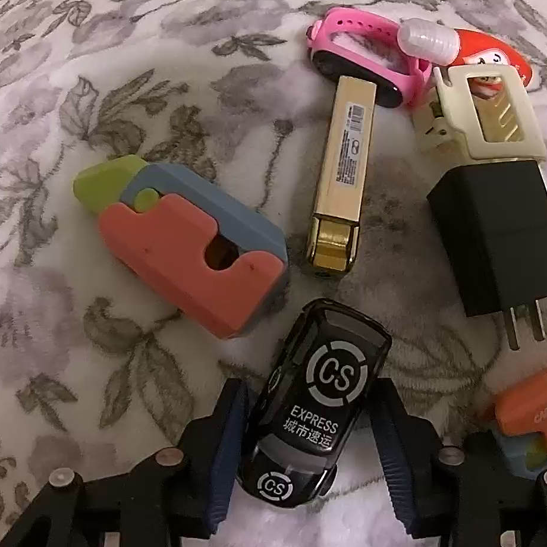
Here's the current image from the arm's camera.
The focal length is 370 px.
**Question:** Suppose the picture is reflected across a vertical line. Would the black charger then sit to the left or right of the black toy car?
(a) left
(b) right
**Answer:** (a) left

**Question:** If a line-scan sensor read this frame column by column starting from the left edge, which would it capture first, the black charger or the black toy car?
(a) the black charger
(b) the black toy car
**Answer:** (b) the black toy car

**Question:** Would the black toy car have a bigger row number than the black charger in an image array where row 0 is the top?
(a) no
(b) yes
**Answer:** (b) yes

**Question:** Would a line sliding down from the top of the photo reach the black charger before the black toy car?
(a) yes
(b) no
**Answer:** (a) yes

